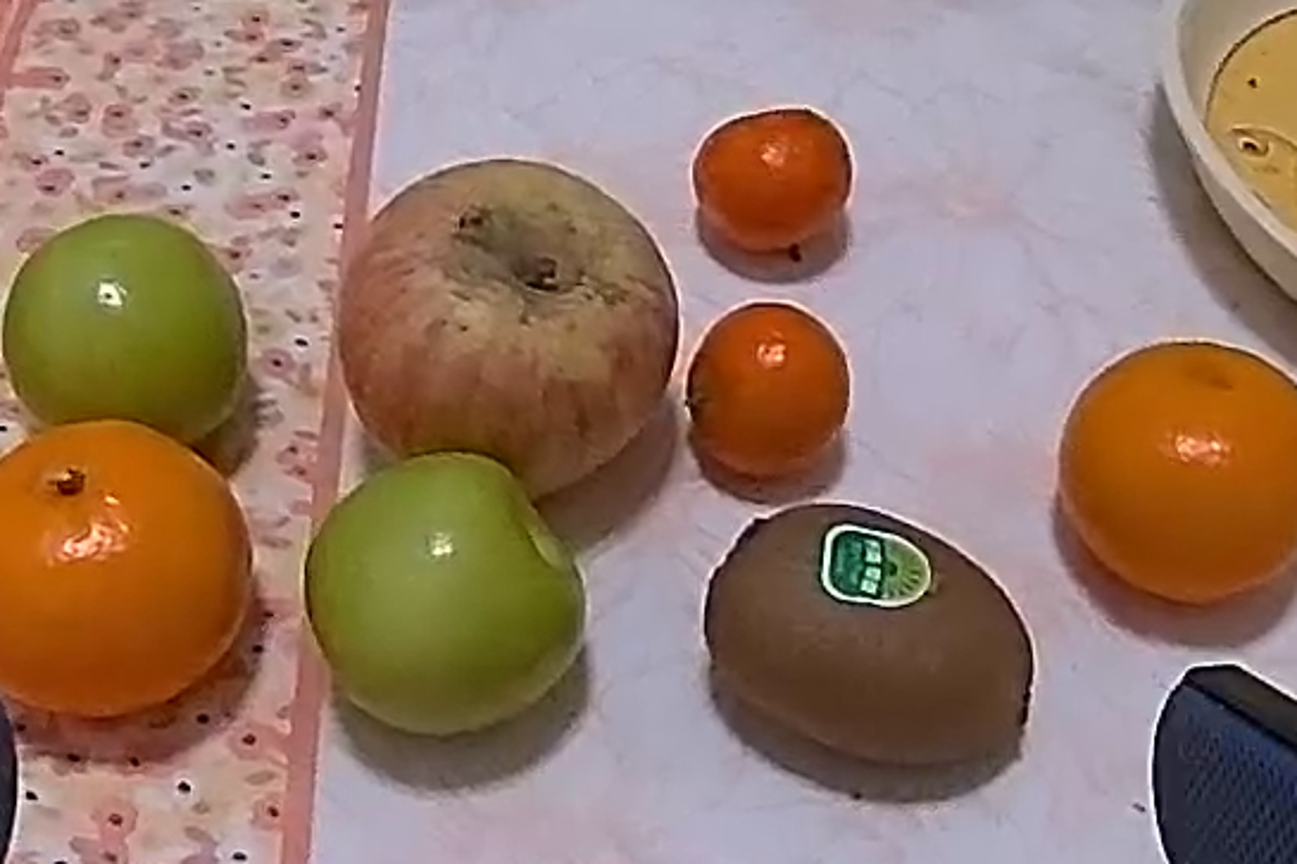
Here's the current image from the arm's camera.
Shifting the red apple which way, left or right in the camera view, would widen the horizontal gap between it and the kiwi?
[a] right
[b] left
Answer:
b
If the image is cropped to the columns between its left edge and the red apple's center, is the kiwi's center inside the crop?
[a] no
[b] yes
Answer:
a
